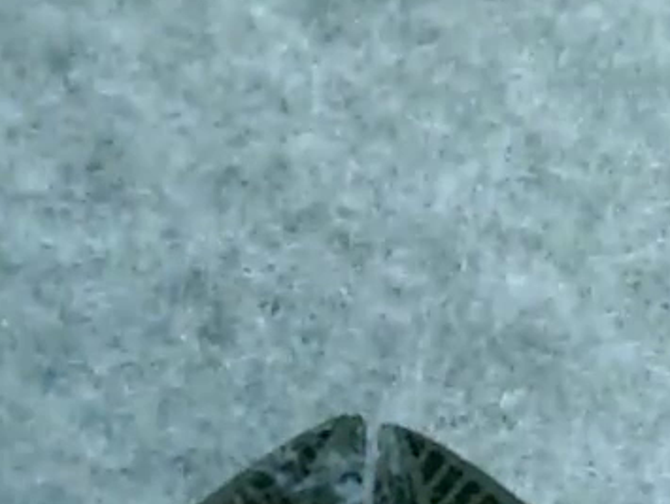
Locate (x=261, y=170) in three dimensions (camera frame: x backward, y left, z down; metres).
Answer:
(-0.145, 0.012, -0.013)

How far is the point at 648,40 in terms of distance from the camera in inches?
5.62

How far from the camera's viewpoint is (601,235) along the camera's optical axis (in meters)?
0.138

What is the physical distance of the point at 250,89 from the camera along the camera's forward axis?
147 millimetres

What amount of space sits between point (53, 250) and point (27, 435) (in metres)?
0.030

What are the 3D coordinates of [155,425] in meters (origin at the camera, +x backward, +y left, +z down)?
(-0.139, 0.028, 0.028)

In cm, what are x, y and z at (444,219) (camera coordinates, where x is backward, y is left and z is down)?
(-14.0, -1.8, -0.5)

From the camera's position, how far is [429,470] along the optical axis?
11.3 centimetres

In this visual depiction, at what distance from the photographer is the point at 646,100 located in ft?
0.462

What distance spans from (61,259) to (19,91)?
0.030m

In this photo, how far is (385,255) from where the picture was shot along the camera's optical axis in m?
0.140

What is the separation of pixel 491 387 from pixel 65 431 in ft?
0.223

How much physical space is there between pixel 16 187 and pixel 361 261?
58mm

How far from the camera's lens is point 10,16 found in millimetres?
153

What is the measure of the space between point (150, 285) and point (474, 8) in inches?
2.83

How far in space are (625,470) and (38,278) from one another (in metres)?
0.100

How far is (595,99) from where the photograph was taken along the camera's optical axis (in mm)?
142

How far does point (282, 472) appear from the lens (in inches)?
4.35
